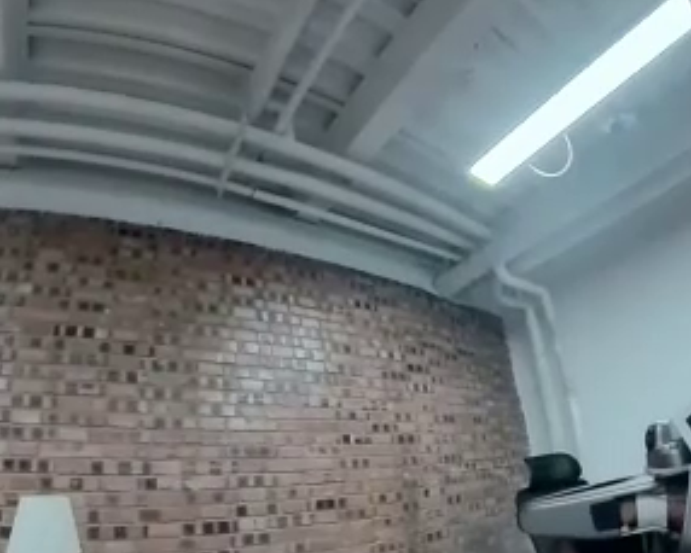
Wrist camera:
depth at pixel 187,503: 108.3 centimetres
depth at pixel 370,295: 234.1 centimetres
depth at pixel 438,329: 260.8 centimetres
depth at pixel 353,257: 242.9 centimetres
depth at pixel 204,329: 154.0 centimetres
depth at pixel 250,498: 124.2 centimetres
